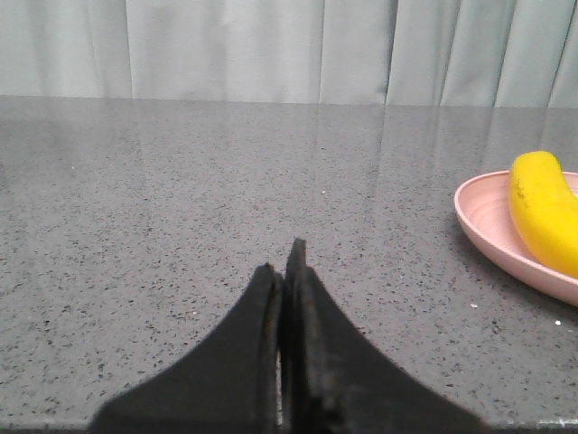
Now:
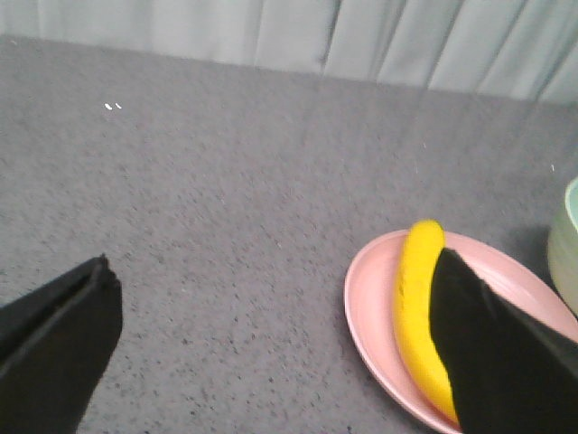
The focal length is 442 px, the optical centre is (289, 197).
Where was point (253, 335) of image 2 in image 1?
[360, 254]
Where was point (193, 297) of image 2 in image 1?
[292, 231]
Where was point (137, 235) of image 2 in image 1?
[230, 195]
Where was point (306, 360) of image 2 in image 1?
[425, 272]
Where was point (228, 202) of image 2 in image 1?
[314, 175]
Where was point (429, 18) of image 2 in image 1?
[484, 39]
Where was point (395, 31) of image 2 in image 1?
[452, 55]
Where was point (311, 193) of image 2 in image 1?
[396, 168]
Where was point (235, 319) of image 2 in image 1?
[338, 244]
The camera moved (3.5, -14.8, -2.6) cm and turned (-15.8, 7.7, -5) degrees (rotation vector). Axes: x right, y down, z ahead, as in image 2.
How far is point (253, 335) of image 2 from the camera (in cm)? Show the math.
Match in image 1: (360, 254)
Lens distortion: small
Corrected for the turn = (360, 254) rotated by (15.8, -7.7, 5) degrees = (300, 135)
Parallax in y = 135 - 335 = -200 px
Pixels from centre = 135 - 197 = -62 px
Depth = (focal length * move down - pixels from centre * move ahead) / parallax = (442 * (-14.8) - (-62) * (-2.6)) / (-200) = (-6541.6 - 161.2) / (-200) = -6702.8 / (-200) = 33.5 cm
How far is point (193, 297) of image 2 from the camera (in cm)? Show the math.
Match in image 1: (292, 231)
Lens distortion: small
Corrected for the turn = (292, 231) rotated by (15.8, -7.7, 5) degrees = (234, 105)
Parallax in y = 105 - 297 = -192 px
Pixels from centre = 105 - 197 = -92 px
Depth = (focal length * move down - pixels from centre * move ahead) / parallax = (442 * (-14.8) - (-92) * (-2.6)) / (-192) = (-6541.6 - 239.2) / (-192) = -6780.8 / (-192) = 35.3 cm
